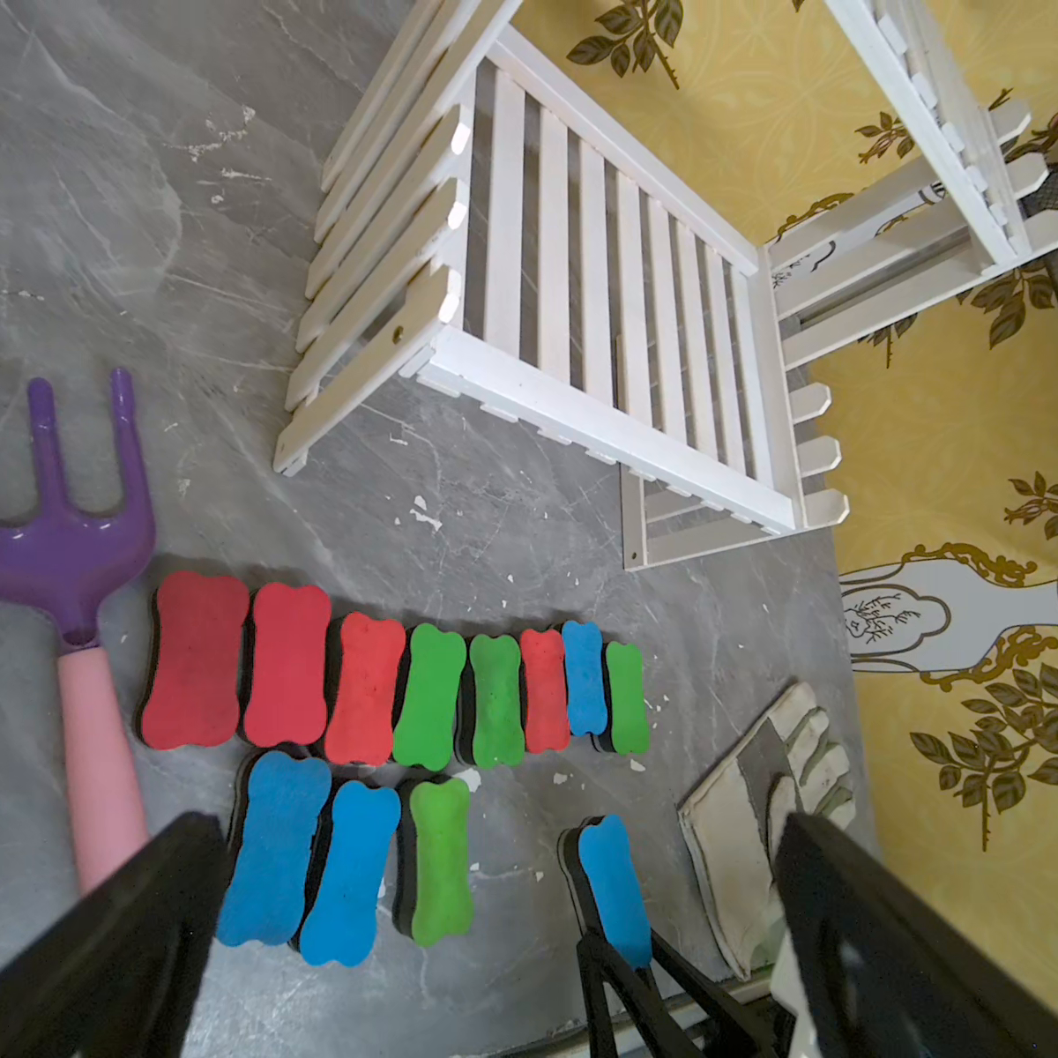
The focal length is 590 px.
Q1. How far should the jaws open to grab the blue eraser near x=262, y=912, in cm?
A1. 3 cm or so.

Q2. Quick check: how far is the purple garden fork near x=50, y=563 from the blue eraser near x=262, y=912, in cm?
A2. Estimated: 17 cm.

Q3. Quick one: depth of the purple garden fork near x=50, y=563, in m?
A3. About 0.25 m from the camera.

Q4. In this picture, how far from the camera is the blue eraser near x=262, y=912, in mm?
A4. Close to 257 mm.

